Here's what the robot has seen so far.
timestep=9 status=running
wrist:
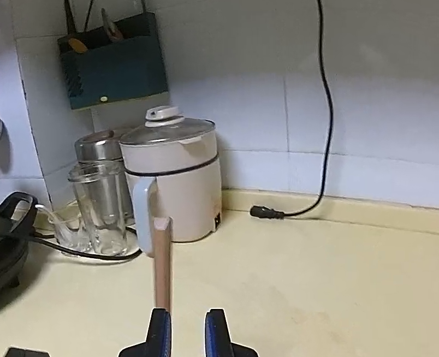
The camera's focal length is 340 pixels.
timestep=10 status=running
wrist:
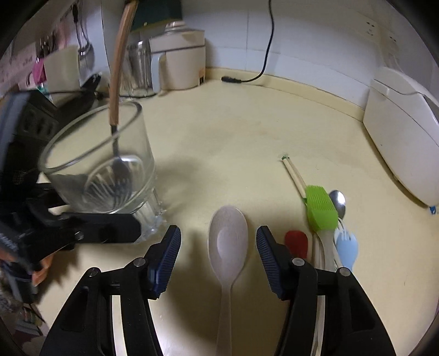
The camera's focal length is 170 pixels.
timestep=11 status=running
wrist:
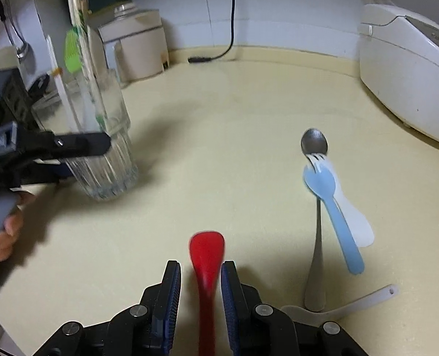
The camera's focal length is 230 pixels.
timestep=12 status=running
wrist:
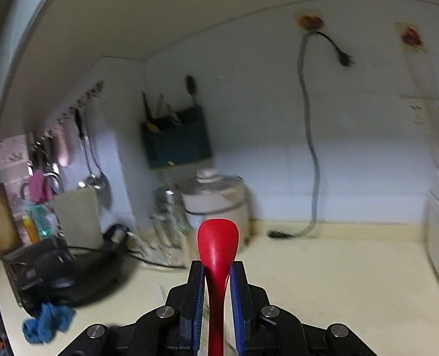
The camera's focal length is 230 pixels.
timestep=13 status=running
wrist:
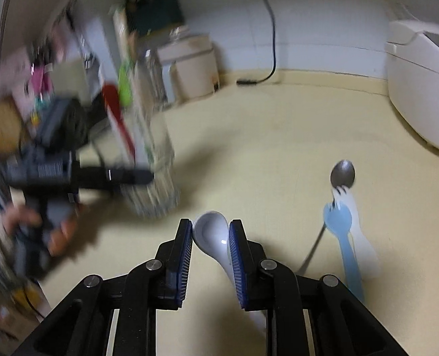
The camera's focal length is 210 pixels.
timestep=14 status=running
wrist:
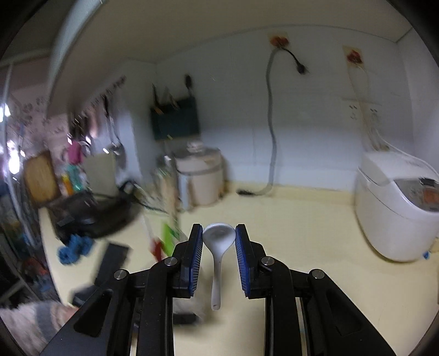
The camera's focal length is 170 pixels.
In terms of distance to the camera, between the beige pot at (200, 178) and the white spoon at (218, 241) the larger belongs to the beige pot.
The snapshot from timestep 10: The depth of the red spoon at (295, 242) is 14 centimeters.
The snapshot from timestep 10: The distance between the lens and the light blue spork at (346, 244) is 13 centimeters.
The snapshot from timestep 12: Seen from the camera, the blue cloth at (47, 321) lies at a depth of 30 centimeters.
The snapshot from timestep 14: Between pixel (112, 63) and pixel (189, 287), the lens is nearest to pixel (189, 287).
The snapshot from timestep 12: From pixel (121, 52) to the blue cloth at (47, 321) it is 81 centimeters.
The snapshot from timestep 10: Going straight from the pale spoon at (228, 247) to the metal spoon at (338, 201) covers 13 centimeters.
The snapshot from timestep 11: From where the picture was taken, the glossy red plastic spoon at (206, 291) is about 13 centimeters away.
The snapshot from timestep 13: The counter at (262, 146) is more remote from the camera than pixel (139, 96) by 12 centimeters.
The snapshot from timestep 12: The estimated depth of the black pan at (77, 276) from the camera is 40 centimeters.
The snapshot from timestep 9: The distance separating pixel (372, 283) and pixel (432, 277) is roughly 10 centimeters.
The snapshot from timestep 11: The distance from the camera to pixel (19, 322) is 10 centimeters.
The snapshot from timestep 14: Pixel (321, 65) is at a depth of 38 centimeters.
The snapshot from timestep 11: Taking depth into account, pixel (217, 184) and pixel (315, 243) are 10 centimeters apart.
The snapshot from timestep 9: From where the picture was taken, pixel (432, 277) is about 40 centimeters away.
